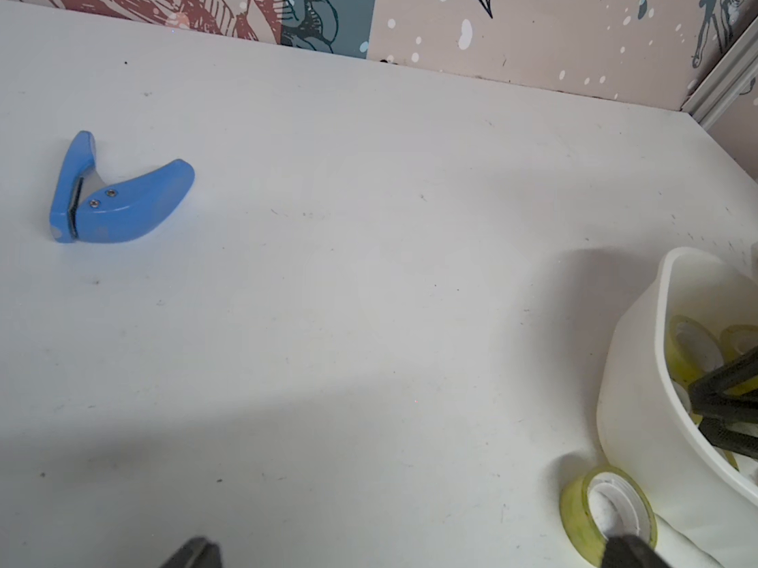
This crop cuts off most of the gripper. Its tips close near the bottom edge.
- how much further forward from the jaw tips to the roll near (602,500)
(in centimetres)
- 10.6 cm
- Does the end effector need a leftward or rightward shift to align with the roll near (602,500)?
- right
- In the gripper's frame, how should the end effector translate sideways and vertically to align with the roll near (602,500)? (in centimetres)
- right 9.8 cm, then down 11.0 cm
